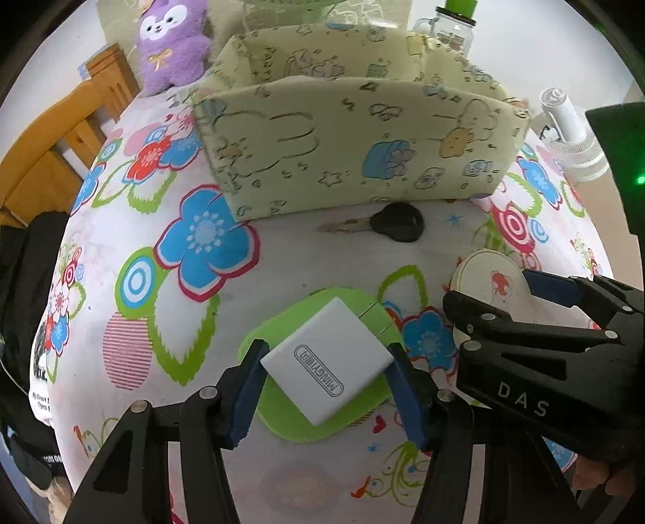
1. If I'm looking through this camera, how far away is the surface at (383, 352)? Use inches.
Its depth is about 3.9 inches.
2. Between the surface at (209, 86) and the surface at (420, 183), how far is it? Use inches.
I'd say 5.4 inches.
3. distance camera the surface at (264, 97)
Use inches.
It's roughly 3.0 inches from the lens.
